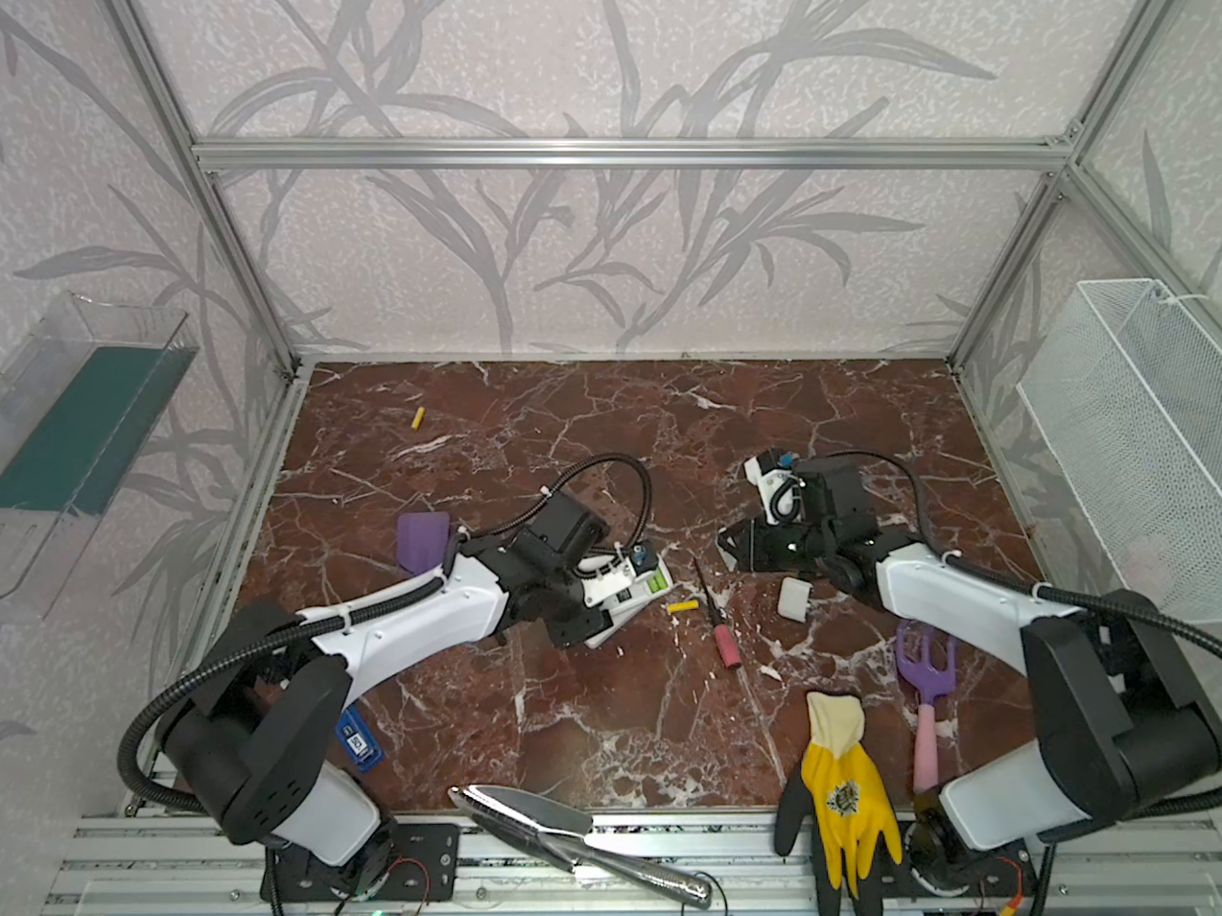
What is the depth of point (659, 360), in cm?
126.2
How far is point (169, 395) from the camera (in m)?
0.761
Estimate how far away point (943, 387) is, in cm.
122.2
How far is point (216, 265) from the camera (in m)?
1.078
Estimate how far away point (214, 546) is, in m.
1.064
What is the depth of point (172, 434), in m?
0.964
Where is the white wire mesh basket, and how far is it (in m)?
(1194, 494), 0.652 m
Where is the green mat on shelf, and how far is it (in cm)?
(100, 428), 66.4 cm
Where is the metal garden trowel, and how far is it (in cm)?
(564, 835), 78.3 cm
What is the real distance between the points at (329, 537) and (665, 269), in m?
0.667
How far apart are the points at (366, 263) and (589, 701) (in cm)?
75.1
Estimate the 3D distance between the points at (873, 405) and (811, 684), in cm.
50.9
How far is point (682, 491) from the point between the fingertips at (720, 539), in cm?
15.7
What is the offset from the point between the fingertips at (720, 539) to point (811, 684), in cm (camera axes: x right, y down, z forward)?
10.7, 17.5, -4.0
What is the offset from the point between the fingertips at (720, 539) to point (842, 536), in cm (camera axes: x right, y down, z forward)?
9.2, -3.6, -19.3
